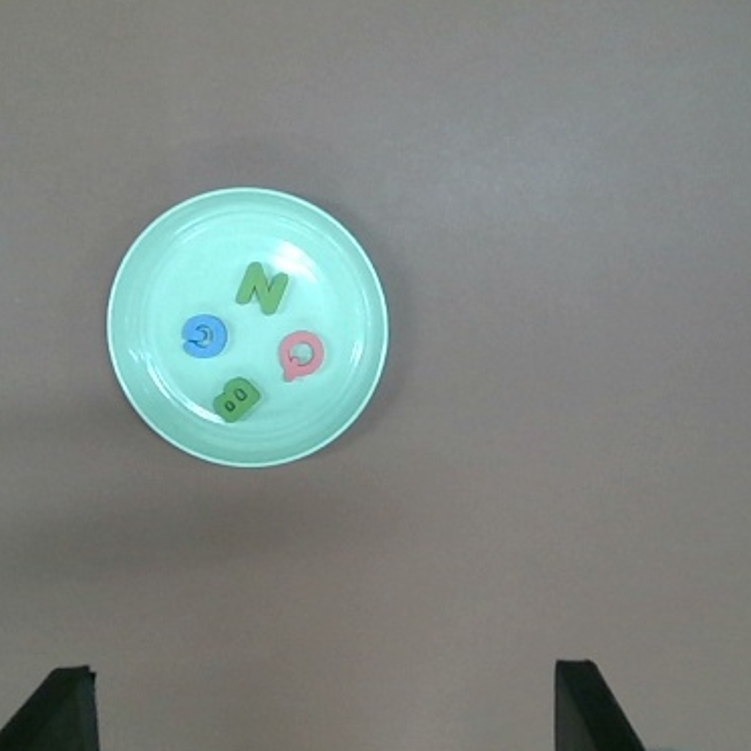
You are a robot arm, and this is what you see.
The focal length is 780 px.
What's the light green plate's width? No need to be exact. 8 inches
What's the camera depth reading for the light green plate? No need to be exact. 23 inches
